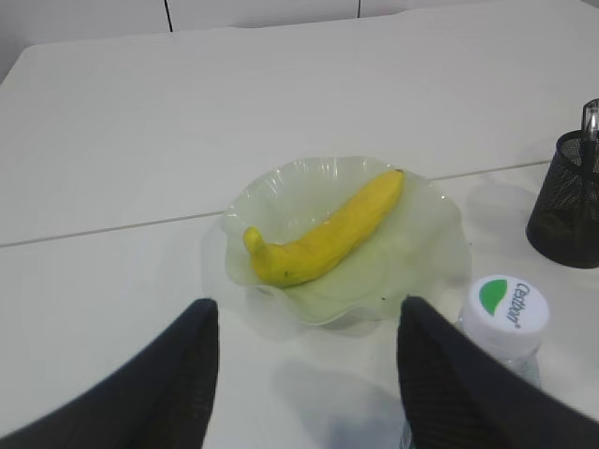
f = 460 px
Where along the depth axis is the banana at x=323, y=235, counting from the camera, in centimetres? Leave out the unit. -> 42.4
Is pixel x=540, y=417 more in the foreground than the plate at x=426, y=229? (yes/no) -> yes
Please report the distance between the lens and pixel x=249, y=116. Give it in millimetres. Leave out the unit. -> 677
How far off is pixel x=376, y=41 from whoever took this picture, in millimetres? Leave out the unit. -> 881
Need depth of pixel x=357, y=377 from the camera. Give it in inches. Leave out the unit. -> 13.9
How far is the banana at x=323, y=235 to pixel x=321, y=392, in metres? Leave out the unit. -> 0.138
